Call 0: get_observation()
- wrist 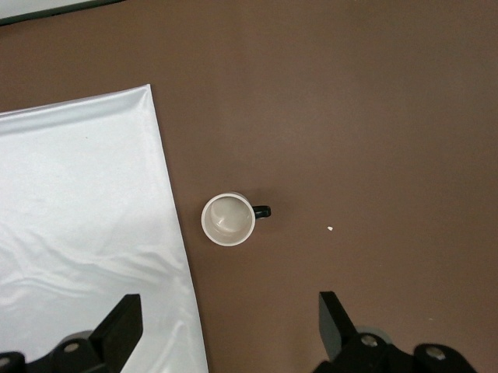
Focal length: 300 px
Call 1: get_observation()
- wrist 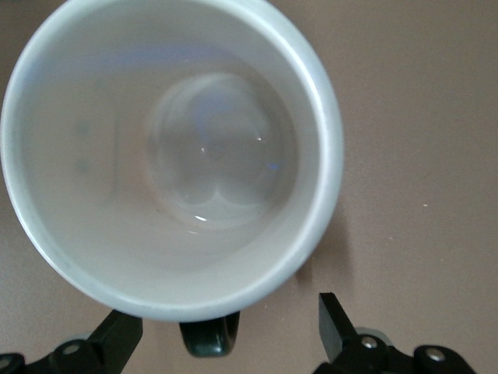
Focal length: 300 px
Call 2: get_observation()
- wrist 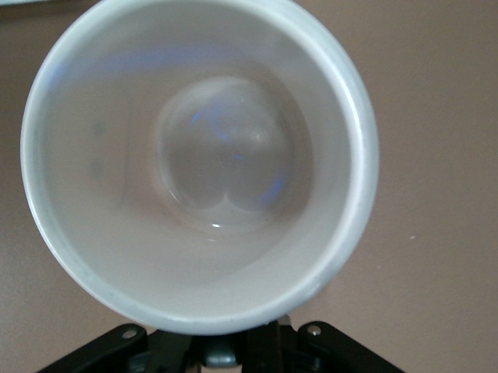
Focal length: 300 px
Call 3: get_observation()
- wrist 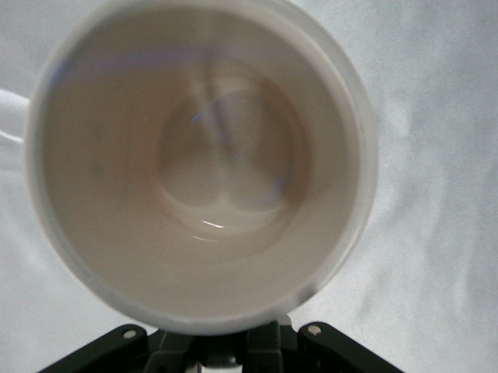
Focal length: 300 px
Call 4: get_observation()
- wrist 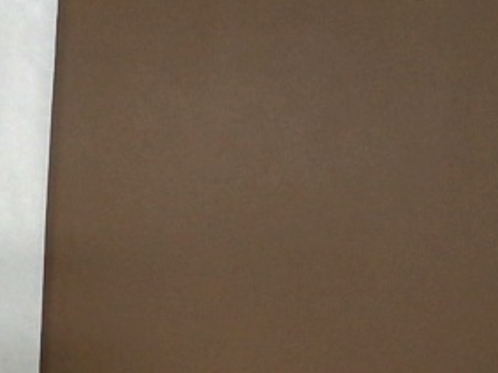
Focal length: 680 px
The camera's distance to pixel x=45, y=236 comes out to 54.1 centimeters.
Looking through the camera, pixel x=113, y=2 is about 55.2 centimeters away.
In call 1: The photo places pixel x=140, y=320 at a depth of 14.9 centimeters.
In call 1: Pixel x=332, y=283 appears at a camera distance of 17.6 centimeters.
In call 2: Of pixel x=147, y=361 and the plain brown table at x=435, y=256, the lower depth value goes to pixel x=147, y=361.
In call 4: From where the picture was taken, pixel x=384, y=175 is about 59.4 centimeters away.
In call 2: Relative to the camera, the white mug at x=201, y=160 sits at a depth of 17.1 centimeters.
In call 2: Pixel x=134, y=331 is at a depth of 11.0 centimeters.
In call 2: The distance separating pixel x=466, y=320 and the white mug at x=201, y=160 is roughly 18.2 centimeters.
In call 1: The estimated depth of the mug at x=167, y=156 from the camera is 17.0 centimeters.
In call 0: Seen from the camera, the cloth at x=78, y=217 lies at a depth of 62.3 centimeters.
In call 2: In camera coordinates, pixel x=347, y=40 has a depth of 16.9 centimeters.
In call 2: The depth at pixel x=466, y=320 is 17.7 centimeters.
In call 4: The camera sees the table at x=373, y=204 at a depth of 59.2 centimeters.
